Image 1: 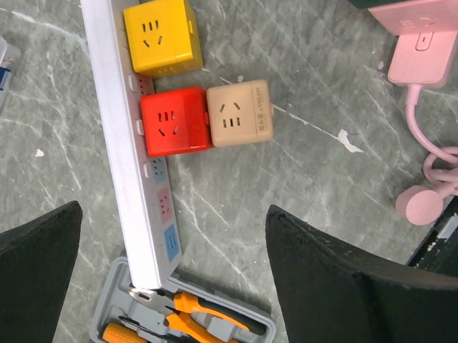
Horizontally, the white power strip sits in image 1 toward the left.
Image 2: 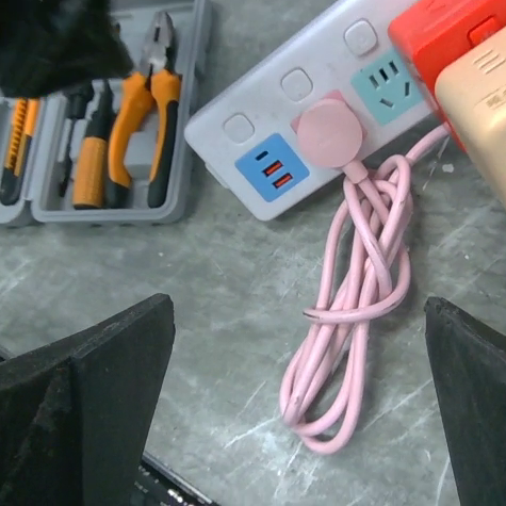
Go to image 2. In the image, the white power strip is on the right.
